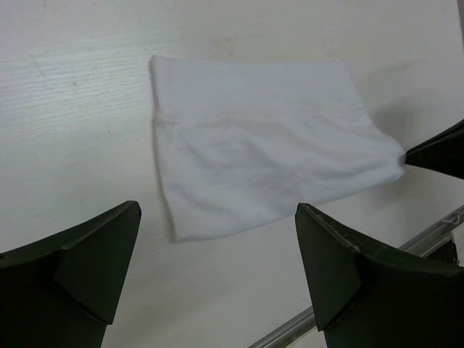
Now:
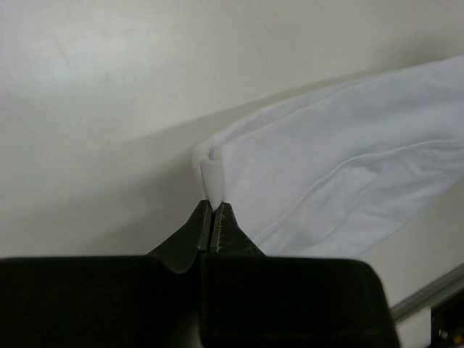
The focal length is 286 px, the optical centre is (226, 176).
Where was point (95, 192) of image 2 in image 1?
[70, 186]
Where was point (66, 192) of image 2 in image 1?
[46, 186]
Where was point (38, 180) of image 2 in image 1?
[22, 177]
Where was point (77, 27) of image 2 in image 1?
[50, 58]
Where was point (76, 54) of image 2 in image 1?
[50, 78]
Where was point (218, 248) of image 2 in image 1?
on the gripper
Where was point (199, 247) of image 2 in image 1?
on the gripper
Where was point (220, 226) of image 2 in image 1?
on the gripper
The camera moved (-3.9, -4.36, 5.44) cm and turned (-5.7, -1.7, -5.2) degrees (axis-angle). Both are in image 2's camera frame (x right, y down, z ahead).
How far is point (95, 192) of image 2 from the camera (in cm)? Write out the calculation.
Same point in image 1: (70, 186)
Lens distortion: small
With the camera's turn undone = (70, 186) rotated by (5.7, 1.7, 5.2) degrees = (81, 144)
Shift in y = 144 − 192 = -48 px
Pixels from centre = 144 − 176 = -32 px
Depth = (focal length × move down − pixels from centre × move ahead) ÷ shift = (286 × (-4.36) − (-32) × 5.44) ÷ (-48) = (-1246.96 − (-174.08)) ÷ (-48) = -1072.88 ÷ (-48) = 22.4 cm
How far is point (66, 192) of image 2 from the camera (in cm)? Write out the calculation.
Same point in image 1: (46, 186)
Lens distortion: small
With the camera's turn undone = (46, 186) rotated by (5.7, 1.7, 5.2) degrees = (58, 142)
Shift in y = 142 − 192 = -50 px
Pixels from centre = 142 − 176 = -34 px
Depth = (focal length × move down − pixels from centre × move ahead) ÷ shift = (286 × (-4.36) − (-34) × 5.44) ÷ (-50) = (-1246.96 − (-184.96)) ÷ (-50) = -1062 ÷ (-50) = 21.2 cm
